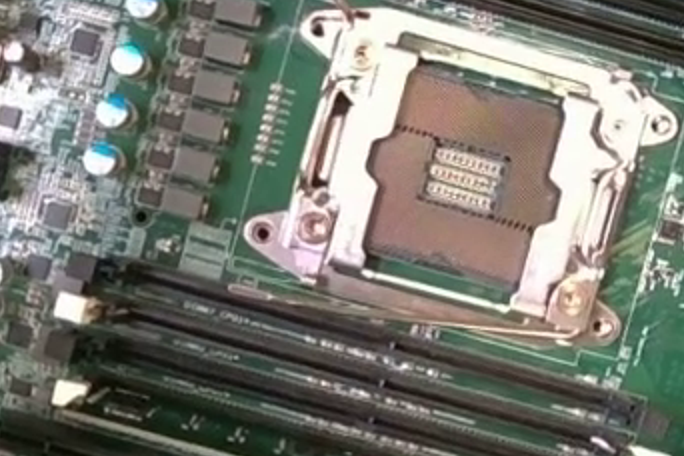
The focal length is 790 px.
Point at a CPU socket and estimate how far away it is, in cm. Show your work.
Position in the image: (469, 163)
Edges: (309, 139), (615, 225)
Apparent size = √((615 - 309)² + (225 - 139)²) = 318 px
Actual size ≈ 8.3 cm
Distance from the camera = focal length · actual size / apparent size = 790 · 8.3 / 318 = 20.6 cm
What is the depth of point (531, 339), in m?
0.21
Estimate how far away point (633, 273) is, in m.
0.21
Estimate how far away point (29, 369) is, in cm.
21.1
